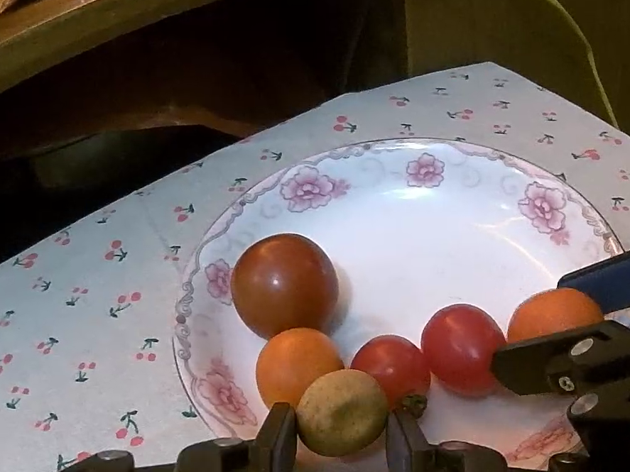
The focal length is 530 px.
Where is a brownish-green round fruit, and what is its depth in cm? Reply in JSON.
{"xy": [341, 412], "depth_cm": 15.2}
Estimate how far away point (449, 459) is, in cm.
10.9
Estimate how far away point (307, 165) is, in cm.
25.2
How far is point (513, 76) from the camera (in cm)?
35.8
